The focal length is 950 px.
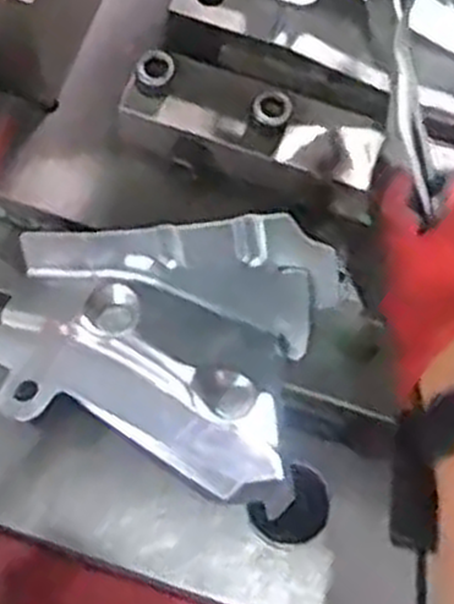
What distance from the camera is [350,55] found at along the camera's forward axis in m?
0.576

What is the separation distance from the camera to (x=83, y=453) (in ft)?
1.888

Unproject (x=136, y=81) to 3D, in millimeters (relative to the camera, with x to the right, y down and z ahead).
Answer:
(-55, -132, 566)

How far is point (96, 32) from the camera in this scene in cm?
62.6

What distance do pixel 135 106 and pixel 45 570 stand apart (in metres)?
0.299

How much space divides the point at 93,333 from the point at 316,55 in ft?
0.704

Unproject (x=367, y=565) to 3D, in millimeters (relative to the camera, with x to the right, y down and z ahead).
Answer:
(83, 157, 567)

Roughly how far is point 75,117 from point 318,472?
27.3 centimetres

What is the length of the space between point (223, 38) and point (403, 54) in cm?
10.9

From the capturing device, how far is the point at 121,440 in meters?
0.577

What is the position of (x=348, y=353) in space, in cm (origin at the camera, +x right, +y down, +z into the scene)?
(7.8, 3.4, 61.5)

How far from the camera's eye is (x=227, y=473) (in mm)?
509

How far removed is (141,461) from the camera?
57.4 centimetres

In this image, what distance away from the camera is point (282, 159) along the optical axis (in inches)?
22.26

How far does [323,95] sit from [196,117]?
0.258 feet

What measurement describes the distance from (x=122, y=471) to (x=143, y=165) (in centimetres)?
18.7

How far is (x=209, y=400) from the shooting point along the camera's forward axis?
1.771ft

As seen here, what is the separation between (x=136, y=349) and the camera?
0.557 metres
